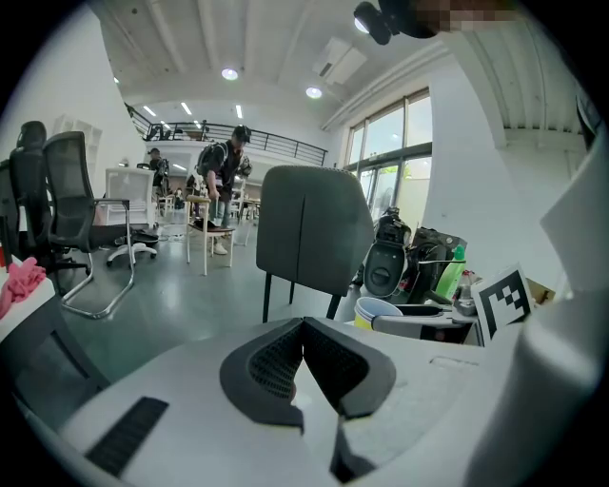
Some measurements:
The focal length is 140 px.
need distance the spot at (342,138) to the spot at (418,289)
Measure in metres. 6.19 m.
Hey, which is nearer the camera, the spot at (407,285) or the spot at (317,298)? The spot at (317,298).
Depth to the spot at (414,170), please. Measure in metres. 2.50 m.
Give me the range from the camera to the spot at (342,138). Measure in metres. 4.68 m.
